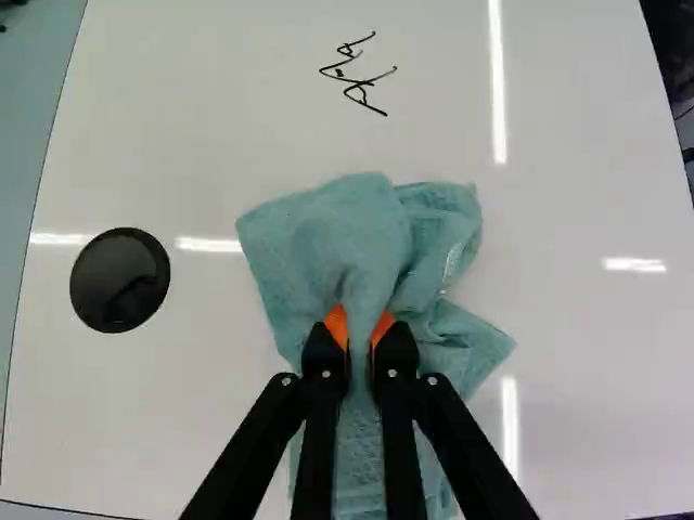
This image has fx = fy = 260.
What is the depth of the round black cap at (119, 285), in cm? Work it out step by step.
Physical span ≈ 9.1 cm
Edge pixels: (119, 228), (119, 333)
Span in the image = 333 - 228 = 105 px
Depth = focal length × physical span / span in the image = 260 × 9.1 / 105 = 22.5 cm
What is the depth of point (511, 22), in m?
0.25
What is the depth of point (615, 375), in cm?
20.1
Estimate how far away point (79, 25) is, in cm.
25.7
